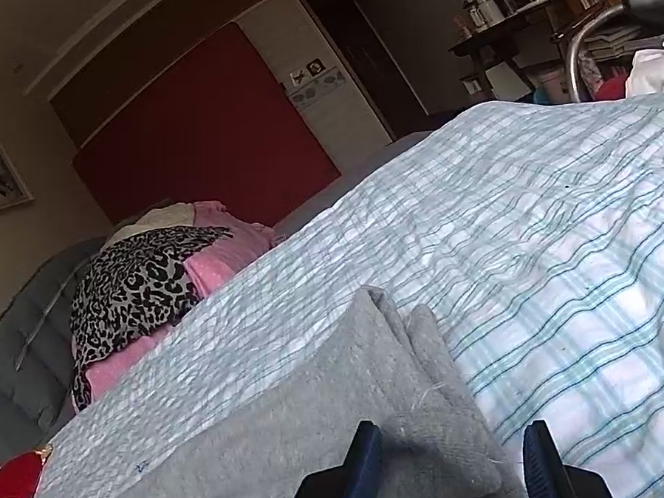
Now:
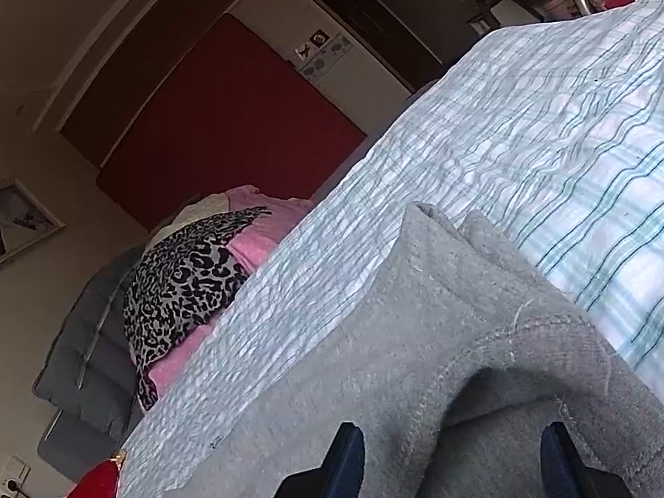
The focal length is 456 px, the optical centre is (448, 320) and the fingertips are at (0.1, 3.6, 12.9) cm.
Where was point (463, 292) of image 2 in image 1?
[395, 399]
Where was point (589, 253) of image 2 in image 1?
[521, 381]
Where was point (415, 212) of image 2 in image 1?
[365, 299]
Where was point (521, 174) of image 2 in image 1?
[475, 273]
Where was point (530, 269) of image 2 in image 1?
[461, 387]
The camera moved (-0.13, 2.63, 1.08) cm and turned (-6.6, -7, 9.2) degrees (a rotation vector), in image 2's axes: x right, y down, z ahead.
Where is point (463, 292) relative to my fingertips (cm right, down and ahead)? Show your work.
In image 1: (395, 399)
Lens distortion: small
Without the rotation = (395, 399) rotated by (6.6, 7, -9.2) degrees = (460, 348)
Parallax in y = 348 - 292 = 56 px
Pixels from centre = 348 - 320 = 28 px
Depth = (focal length * move down - pixels from centre * move ahead) / parallax = (456 * 2.63 - 28 * 1.08) / 56 = (1199.28 - 30.24) / 56 = 1169.04 / 56 = 20.9 cm
Right of the camera = (x - centre x) * depth / focal length = (463 - 448) * 20.9 / 456 = 0.7 cm
Down from the camera = (y - centre y) * depth / focal length = (292 - 320) * 20.9 / 456 = -1.3 cm
From the fingertips = (right, down, depth) - fingertips = (0.7, -1.3, 20.9) - (0.1, 3.6, 12.9) = (0.6, -4.9, 8.0) cm
Is that point where the fingertips would close? no
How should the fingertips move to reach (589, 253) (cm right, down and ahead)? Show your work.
In image 1: (521, 381)
Lens distortion: too large to triangulate
Estimated depth ~ 19.3 cm
Right of the camera ~ 6.3 cm
Down from the camera ~ -3.0 cm
From the fingertips = (right, down, depth) - fingertips = (6.3, -3.0, 19.3) - (0.1, 3.6, 12.9) = (6.2, -6.6, 6.4) cm
Is that point where the fingertips would close? no
